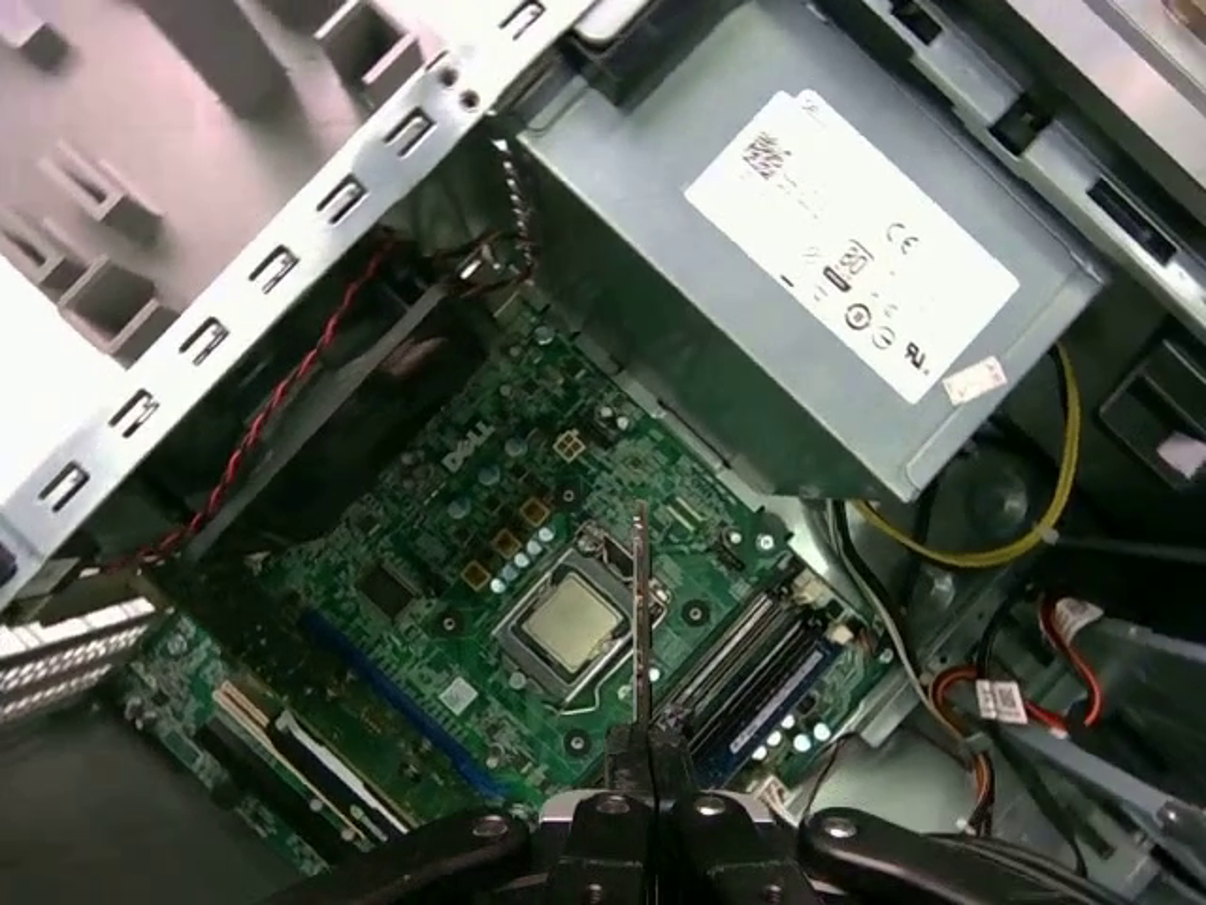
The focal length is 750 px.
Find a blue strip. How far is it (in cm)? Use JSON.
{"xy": [311, 621], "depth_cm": 31.4}
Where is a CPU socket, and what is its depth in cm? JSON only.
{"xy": [568, 632], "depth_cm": 31.7}
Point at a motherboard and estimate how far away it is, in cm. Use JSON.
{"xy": [428, 655], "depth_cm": 32.0}
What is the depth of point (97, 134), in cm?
32.8
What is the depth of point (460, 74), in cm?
17.1
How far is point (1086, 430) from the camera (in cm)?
28.3
